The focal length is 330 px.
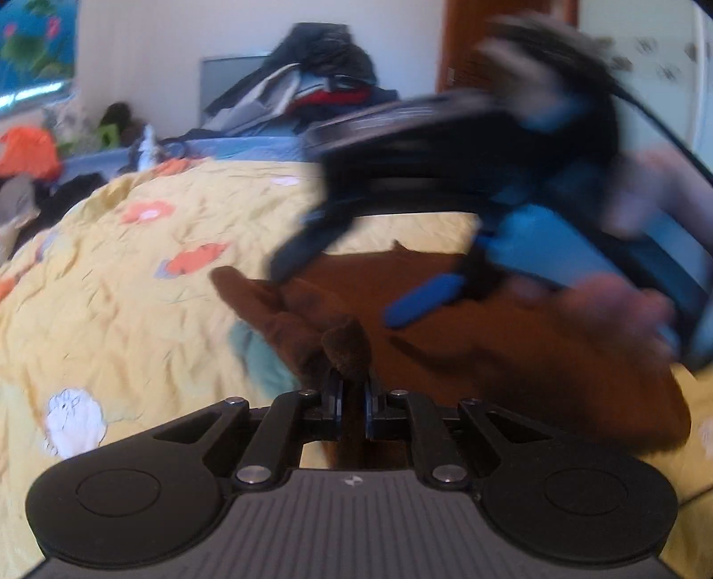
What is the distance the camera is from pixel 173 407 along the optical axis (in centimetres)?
19.7

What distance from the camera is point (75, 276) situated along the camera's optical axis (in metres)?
0.298

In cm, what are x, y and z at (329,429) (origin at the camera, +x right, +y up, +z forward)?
(-0.7, -4.0, 9.5)

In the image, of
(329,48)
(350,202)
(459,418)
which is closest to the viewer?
(459,418)

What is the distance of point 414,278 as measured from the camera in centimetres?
34.4

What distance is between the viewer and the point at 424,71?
201.8 cm

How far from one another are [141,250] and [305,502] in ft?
1.338

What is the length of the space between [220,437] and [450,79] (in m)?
2.690

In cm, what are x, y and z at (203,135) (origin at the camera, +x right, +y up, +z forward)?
(-89.6, 96.1, 168.5)

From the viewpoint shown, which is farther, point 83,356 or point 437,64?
point 437,64

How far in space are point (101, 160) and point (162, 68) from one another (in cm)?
179.3

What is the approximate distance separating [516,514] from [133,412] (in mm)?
233

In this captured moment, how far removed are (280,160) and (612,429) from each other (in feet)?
3.123

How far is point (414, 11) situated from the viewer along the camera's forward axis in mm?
1736

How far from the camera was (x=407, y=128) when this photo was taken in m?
0.098

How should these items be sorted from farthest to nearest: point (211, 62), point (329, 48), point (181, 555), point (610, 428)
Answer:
point (211, 62)
point (329, 48)
point (610, 428)
point (181, 555)

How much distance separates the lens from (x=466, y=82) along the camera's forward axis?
2.057m

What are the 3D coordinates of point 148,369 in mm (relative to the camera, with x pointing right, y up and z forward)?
(-158, -56, 218)

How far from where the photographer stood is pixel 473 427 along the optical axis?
79 millimetres

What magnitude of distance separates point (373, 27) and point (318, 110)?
2.891 ft

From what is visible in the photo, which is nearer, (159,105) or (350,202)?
(350,202)

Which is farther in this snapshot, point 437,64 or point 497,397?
point 437,64

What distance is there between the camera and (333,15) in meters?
1.743
